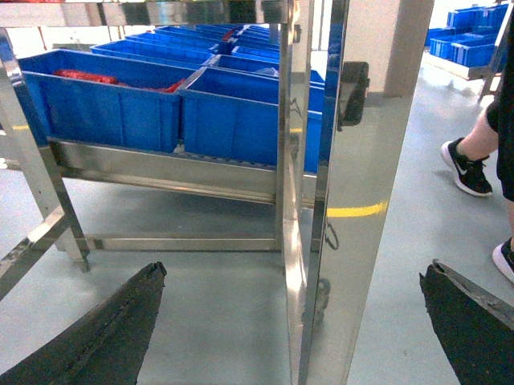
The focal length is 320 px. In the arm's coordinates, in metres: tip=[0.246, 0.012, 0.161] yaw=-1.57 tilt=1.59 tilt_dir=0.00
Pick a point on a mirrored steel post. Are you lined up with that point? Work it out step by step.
Mirrored steel post: pixel (353, 185)
Where the gripper would land if lowered straight down: below the image
Gap right in the image ~ 0.042 m
Gap up in the image ~ 0.086 m
Image right, in the arm's axes = (cos(yaw), sin(yaw)) = (cos(-1.57), sin(-1.57)) = (0.001, -1.000)
Image up, in the arm's axes = (-sin(yaw), cos(yaw)) = (1.000, 0.001)
Move = gap right * image right + gap up * image up = 0.042 * (0.001, -1.000) + 0.086 * (1.000, 0.001) = (0.086, -0.042) m
New position = tip + move = (0.246, 0.012) + (0.086, -0.042) = (0.332, -0.030) m
Distance to move = sqrt(0.086**2 + (-0.042)**2) = 0.096 m
Lined up (within 0.02 m)? 0.096 >= 0.02, so no
